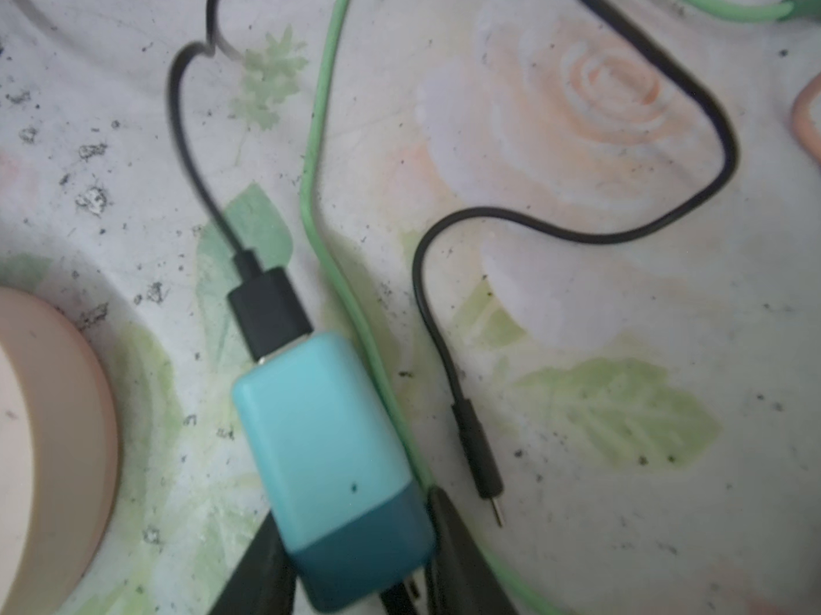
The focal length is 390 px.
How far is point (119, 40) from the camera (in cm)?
13.5
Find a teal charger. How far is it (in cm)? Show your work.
Location: (346, 497)
Opposite edges: (268, 497), (398, 440)
Size in pixels = sqrt((398 - 268)**2 + (497 - 440)**2) = 142 px
True size ~ 2.6 cm
Depth = focal length * true size / size in pixels = 390 * 2.6 / 142 = 7.1 cm
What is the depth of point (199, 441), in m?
0.115
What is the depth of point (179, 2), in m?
0.136
